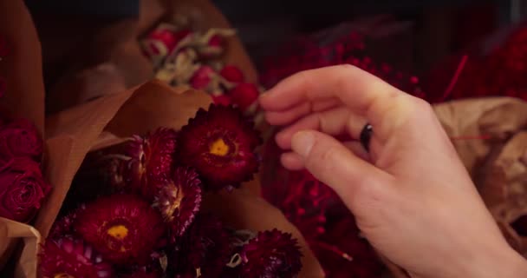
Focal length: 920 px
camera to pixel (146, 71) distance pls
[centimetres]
Estimated at 70.7 cm.
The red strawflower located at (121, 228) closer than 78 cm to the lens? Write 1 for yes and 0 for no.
1
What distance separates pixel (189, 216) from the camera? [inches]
I'd say 21.3 in.
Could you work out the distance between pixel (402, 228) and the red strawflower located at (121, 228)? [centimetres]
roughly 16.4 cm
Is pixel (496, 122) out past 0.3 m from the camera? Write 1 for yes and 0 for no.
1
